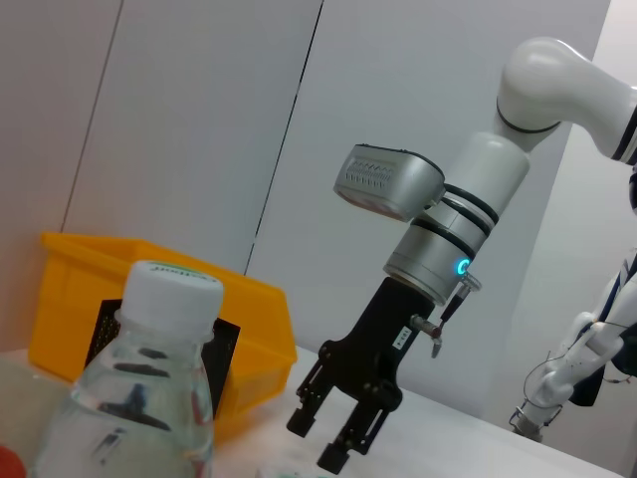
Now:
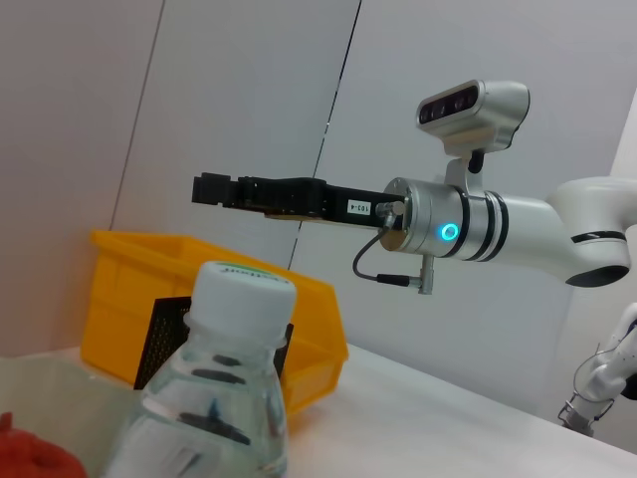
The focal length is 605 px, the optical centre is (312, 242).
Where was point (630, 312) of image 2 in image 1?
[579, 321]
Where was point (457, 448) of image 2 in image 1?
[401, 449]
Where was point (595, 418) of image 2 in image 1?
[545, 424]
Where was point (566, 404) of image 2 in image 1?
[517, 410]
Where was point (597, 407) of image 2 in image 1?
[546, 413]
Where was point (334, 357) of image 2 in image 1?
[283, 359]
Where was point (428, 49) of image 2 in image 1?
[383, 62]
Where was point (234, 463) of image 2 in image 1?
[158, 450]
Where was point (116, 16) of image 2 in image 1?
[71, 20]
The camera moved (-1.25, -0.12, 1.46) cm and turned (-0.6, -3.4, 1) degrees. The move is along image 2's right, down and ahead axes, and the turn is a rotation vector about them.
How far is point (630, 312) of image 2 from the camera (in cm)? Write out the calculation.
Same point in image 1: (579, 321)
Lens distortion: small
With the camera's turn undone = (579, 321) rotated by (0.6, 3.4, -1) degrees = (624, 312)
Disparity in x = 624 - 630 = -6 px, too small to triangulate
Depth ≈ 203.8 cm
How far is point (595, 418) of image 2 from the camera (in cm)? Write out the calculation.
Same point in image 1: (545, 424)
Lens distortion: small
With the camera's turn undone = (545, 424) rotated by (0.6, 3.4, -1) degrees = (590, 417)
Disparity in x = 590 - 595 = -5 px, too small to triangulate
Depth ≈ 196.0 cm
